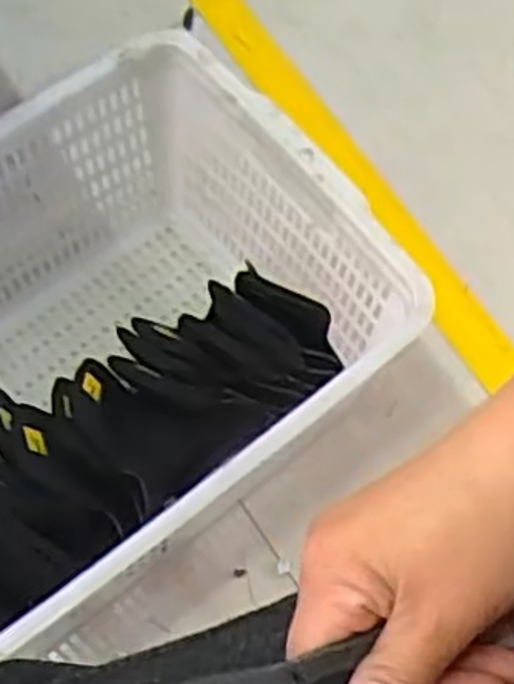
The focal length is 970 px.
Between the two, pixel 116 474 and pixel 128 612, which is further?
pixel 128 612

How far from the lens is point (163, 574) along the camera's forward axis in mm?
1014

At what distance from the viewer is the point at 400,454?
109.6 centimetres

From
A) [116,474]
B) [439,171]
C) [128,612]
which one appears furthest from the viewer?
[439,171]

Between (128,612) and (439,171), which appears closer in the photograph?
(128,612)

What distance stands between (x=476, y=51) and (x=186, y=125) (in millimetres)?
479

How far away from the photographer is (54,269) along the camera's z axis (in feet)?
3.73

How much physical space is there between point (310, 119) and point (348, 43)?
5.26 inches

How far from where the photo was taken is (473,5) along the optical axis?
4.525ft

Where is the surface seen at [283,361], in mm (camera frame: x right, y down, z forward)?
(27, 23, 1001)

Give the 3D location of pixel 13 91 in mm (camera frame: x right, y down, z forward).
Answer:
(-309, -310, 1294)

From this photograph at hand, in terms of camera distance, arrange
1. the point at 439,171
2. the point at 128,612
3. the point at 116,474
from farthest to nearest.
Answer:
the point at 439,171 → the point at 128,612 → the point at 116,474

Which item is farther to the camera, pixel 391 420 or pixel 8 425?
pixel 391 420

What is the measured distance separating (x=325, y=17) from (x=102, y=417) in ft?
2.24

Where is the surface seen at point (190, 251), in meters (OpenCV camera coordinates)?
(-0.080, -0.103, 1.183)

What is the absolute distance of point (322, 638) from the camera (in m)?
0.30

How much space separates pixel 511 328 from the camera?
3.779ft

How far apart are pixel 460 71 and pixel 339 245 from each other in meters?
0.48

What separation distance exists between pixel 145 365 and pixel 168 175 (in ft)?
0.99

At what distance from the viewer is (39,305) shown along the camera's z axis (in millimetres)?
1134

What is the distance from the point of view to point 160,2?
53.09 inches

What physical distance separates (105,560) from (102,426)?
0.17 m

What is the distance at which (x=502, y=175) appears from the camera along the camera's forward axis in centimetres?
124.6
